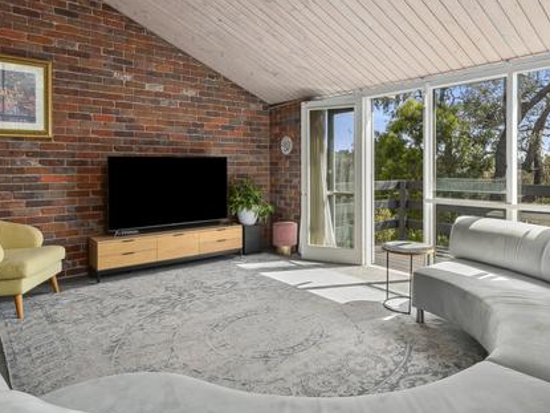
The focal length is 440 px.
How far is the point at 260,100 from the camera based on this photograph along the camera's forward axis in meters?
6.35

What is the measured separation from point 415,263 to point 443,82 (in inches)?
81.1

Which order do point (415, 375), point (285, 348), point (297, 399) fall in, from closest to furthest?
point (297, 399) → point (415, 375) → point (285, 348)

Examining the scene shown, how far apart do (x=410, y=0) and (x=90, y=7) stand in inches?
139

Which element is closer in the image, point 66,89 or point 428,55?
point 428,55

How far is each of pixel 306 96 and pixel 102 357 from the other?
4.03m

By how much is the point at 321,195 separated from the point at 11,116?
3.48 metres

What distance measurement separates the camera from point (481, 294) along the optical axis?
251 cm

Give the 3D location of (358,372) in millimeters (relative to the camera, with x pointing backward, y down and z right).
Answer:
(-2519, 942, 481)

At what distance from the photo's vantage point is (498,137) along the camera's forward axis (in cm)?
393

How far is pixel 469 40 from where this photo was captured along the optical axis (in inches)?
139

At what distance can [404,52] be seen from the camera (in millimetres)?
4040

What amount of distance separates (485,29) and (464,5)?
34cm

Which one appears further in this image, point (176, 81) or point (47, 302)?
point (176, 81)

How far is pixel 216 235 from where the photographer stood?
5.56 m

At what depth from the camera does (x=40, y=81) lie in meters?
4.69

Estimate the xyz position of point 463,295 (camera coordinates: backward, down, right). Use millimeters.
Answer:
(-2629, 543, 1153)

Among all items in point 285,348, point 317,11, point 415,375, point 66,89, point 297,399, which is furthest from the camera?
point 66,89

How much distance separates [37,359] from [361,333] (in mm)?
2058

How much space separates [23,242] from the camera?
4.32 meters

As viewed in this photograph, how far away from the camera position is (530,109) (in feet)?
12.1

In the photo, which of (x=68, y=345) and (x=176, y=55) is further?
(x=176, y=55)

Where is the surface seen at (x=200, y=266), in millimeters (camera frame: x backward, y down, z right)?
(-5380, 702, -861)
